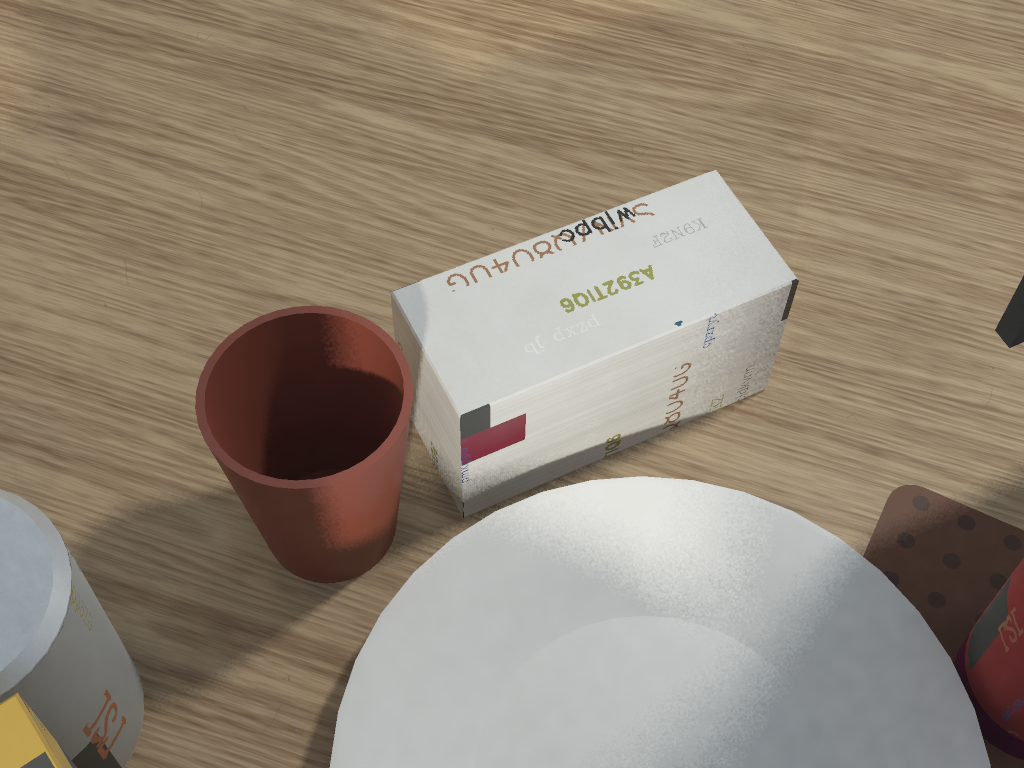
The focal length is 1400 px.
To fit around the cup, the fingers should spread 6.7 cm.
The distance of the box at (x=591, y=338) from the cup at (x=308, y=427) is about 11.2 cm.
